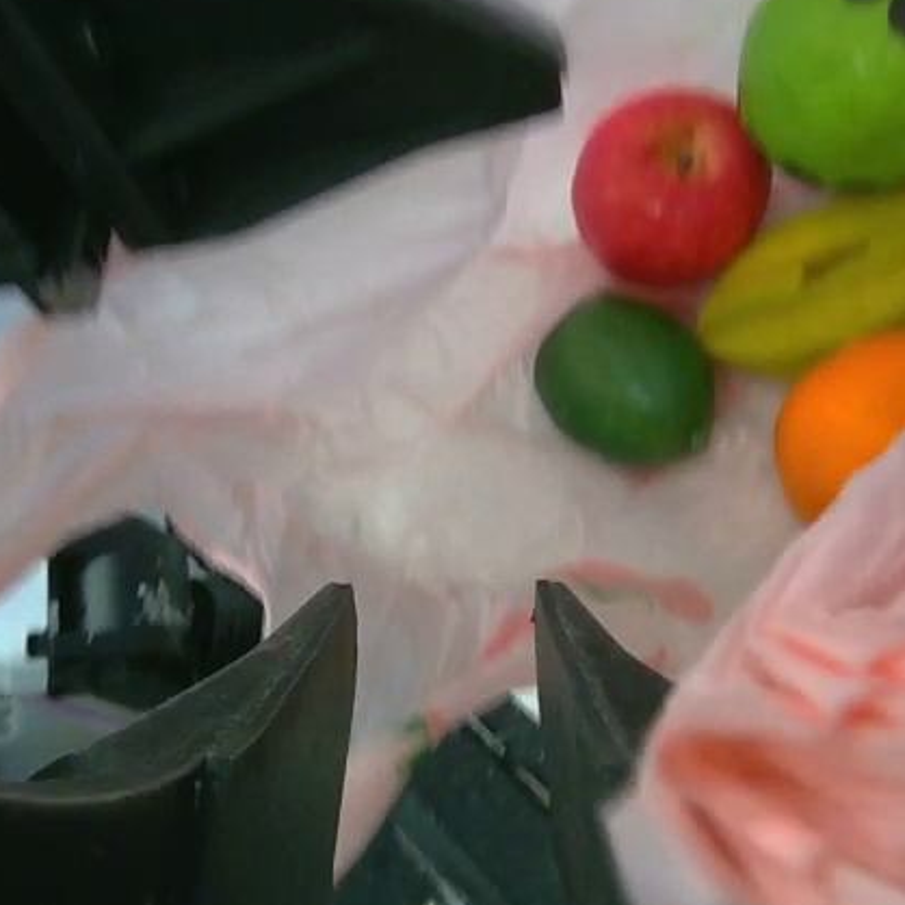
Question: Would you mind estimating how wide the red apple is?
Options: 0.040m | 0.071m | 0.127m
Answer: 0.071m

